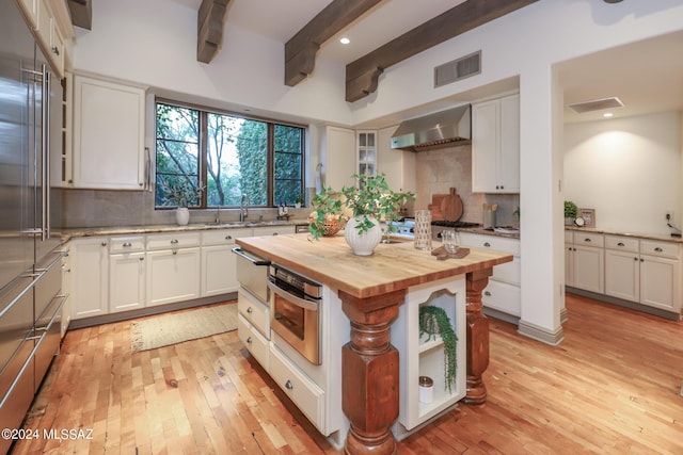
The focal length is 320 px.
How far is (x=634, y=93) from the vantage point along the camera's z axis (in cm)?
320

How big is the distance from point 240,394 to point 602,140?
200 inches

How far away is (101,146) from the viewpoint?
314cm

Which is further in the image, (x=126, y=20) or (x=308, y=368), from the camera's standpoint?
(x=126, y=20)

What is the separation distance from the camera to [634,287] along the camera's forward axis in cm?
352

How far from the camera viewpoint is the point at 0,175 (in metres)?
1.32

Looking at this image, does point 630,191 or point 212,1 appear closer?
point 212,1

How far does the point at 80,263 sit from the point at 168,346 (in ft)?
3.86

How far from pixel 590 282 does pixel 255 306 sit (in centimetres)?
399

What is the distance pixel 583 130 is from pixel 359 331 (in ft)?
15.5

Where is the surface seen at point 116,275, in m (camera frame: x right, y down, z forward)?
(-2.16, 0.46, 3.11)

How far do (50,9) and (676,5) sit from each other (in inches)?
169

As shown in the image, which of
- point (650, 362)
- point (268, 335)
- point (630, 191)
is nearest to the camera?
point (268, 335)

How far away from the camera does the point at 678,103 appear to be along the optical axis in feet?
11.3

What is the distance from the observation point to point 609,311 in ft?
11.5

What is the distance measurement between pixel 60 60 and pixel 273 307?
269 cm

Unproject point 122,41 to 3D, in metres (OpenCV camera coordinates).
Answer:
(-2.16, -1.84, 3.18)

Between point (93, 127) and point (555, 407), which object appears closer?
point (555, 407)

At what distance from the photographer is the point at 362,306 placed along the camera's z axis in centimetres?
135

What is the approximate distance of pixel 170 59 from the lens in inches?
136

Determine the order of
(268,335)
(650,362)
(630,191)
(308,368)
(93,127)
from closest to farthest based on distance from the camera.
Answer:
(308,368) < (268,335) < (650,362) < (93,127) < (630,191)

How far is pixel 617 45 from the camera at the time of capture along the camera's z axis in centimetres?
232

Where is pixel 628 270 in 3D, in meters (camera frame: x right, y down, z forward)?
(3.18, 0.47, 3.58)
